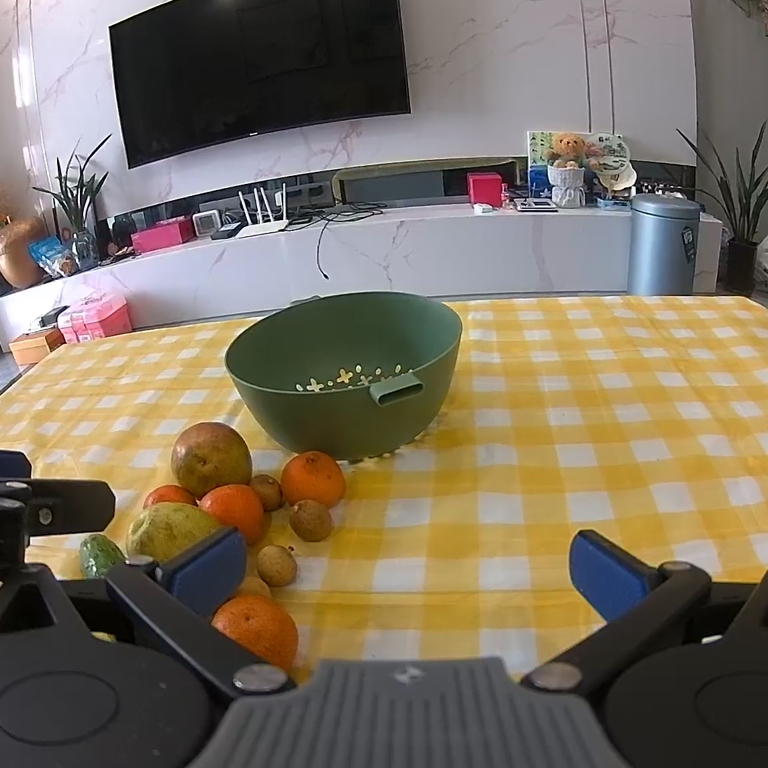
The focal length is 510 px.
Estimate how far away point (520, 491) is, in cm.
34.4
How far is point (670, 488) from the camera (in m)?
0.325
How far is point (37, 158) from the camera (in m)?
1.700
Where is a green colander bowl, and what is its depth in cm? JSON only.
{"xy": [325, 359], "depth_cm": 49.3}
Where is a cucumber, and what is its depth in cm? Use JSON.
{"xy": [98, 553], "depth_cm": 25.6}
